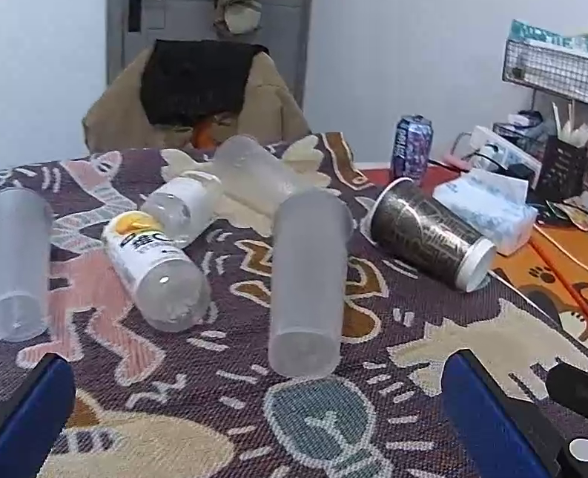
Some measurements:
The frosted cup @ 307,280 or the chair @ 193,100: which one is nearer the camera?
frosted cup

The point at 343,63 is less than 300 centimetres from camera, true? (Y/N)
Y

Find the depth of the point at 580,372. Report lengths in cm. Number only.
17.4

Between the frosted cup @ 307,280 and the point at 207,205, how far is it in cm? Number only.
19.5

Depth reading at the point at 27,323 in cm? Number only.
33.3

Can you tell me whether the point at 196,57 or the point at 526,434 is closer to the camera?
point at 526,434

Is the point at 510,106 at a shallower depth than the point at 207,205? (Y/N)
N

